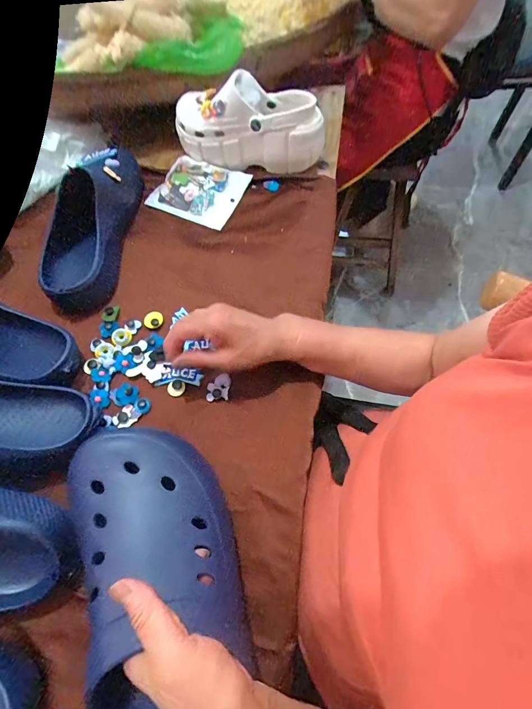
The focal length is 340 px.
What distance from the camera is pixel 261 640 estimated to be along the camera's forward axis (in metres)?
0.298

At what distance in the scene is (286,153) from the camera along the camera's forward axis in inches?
20.56

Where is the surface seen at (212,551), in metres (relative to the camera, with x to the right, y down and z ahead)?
(-0.041, 0.154, 0.269)

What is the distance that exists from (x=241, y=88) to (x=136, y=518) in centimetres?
54.8

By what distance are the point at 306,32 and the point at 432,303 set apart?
0.856 metres

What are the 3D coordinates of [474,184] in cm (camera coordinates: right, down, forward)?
(89.2, -72.7, 147.4)

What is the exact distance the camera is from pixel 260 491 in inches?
13.87

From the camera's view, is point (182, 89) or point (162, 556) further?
point (182, 89)

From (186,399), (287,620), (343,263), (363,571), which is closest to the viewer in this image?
(363,571)

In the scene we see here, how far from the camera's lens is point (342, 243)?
1.116 meters

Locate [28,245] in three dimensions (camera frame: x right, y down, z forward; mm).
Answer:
(-364, -166, 527)

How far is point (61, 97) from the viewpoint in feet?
1.860

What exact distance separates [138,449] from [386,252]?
103.9 centimetres

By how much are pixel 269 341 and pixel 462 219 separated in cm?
143.7

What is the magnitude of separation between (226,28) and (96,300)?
0.454 metres

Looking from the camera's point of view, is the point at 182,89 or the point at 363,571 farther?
the point at 182,89

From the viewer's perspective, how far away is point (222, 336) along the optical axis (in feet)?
1.100

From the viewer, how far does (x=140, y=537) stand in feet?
0.858

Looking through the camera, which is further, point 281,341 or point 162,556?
point 281,341

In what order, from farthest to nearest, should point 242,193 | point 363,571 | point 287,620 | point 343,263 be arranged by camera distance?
point 343,263, point 242,193, point 287,620, point 363,571

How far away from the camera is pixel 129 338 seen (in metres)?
0.441

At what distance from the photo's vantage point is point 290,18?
66.3 cm

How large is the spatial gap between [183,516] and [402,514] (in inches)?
6.56
